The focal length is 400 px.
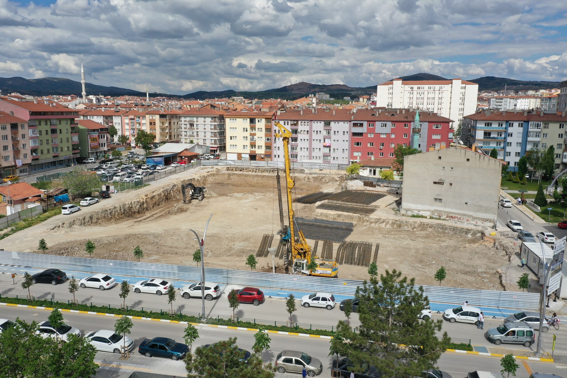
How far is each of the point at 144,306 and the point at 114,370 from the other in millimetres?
7458

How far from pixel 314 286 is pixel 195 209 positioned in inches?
1251

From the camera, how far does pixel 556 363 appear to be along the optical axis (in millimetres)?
21016

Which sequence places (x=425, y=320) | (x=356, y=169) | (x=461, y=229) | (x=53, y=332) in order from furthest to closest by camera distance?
1. (x=356, y=169)
2. (x=461, y=229)
3. (x=53, y=332)
4. (x=425, y=320)

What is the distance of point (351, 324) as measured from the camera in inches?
980

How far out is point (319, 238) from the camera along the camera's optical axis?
43625 millimetres

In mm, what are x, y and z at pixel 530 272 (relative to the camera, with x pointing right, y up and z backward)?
(20837, -7039, -34031)

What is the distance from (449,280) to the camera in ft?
111

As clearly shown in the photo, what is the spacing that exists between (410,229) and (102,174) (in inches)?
1976

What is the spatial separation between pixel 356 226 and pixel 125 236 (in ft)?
86.3

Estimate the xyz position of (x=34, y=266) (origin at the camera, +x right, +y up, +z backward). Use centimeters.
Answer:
(-2048, -639, -3316)

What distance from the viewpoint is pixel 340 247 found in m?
40.6

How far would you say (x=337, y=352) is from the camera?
1723cm

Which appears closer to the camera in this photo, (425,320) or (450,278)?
(425,320)

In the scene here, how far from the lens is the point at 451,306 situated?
88.8 ft

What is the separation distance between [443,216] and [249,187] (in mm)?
36587

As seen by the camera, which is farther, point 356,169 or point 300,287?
point 356,169

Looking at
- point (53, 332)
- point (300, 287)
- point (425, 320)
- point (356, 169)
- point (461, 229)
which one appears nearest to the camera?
point (425, 320)

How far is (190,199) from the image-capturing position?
201 ft

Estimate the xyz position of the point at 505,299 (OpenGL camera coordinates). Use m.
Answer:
(14.73, -7.37, -26.75)

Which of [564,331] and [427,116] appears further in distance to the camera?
[427,116]

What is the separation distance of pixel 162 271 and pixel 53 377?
16467 mm

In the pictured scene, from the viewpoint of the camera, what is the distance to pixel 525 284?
28359mm
